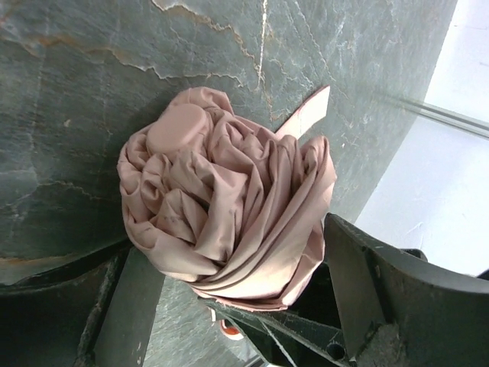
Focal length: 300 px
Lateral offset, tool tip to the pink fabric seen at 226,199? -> Just about 0.5 cm to the left.
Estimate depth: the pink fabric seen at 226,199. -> About 9.5 cm from the camera.
